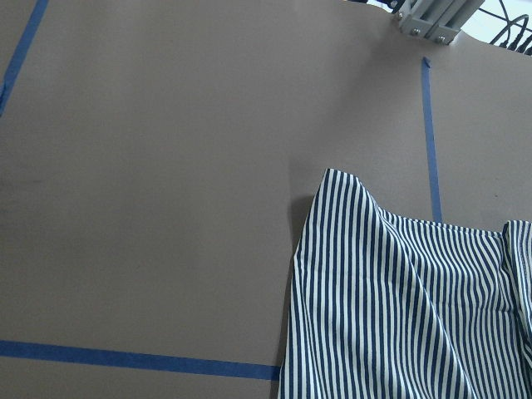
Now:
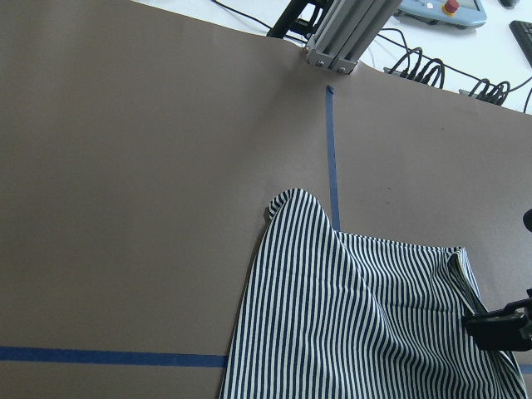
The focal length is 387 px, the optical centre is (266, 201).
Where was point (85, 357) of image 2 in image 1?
[157, 366]
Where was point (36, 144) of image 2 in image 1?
[105, 122]
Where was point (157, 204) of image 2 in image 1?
[234, 192]
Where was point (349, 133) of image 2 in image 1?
[449, 113]
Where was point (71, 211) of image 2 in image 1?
[142, 198]
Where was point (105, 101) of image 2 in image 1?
[177, 75]
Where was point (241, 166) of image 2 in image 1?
[327, 150]
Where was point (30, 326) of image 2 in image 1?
[98, 327]
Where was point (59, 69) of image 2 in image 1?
[128, 39]
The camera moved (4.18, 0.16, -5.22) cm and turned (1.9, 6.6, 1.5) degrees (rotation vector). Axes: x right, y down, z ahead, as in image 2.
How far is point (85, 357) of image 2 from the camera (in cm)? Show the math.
Match in image 1: (157, 366)
Lens distortion: small
Without the rotation = (157, 366) rotated by (-1.9, -6.6, -1.5) degrees = (110, 392)
Shift in y = 392 - 357 = 35 px
Pixels from centre = 392 - 201 = 191 px
Depth = (focal length * move down - pixels from centre * move ahead) / shift = (387 * 0.16 - 191 * (-5.22)) / 35 = (61.92 - (-997.02)) / 35 = 1058.94 / 35 = 30.3 cm
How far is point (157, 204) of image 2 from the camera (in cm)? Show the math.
Match in image 1: (234, 192)
Lens distortion: small
Without the rotation = (234, 192) rotated by (-1.9, -6.6, -1.5) degrees = (188, 206)
Shift in x = 188 - 157 = 31 px
Pixels from centre = 188 - 266 = -78 px
Depth = (focal length * move right - pixels from centre * move ahead) / shift = (387 * 4.18 - (-78) * (-5.22)) / 31 = (1617.66 - 407.16) / 31 = 1210.5 / 31 = 39.0 cm
